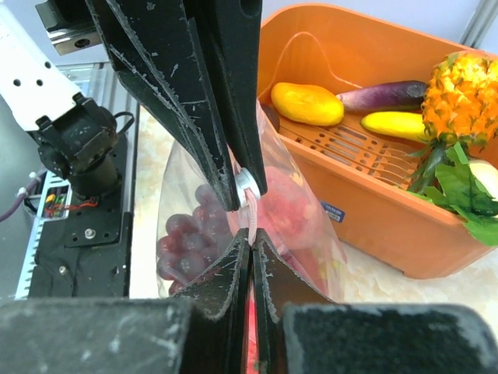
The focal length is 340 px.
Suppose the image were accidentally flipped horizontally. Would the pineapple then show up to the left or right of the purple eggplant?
left
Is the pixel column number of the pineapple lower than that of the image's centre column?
no
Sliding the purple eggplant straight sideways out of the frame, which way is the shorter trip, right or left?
right
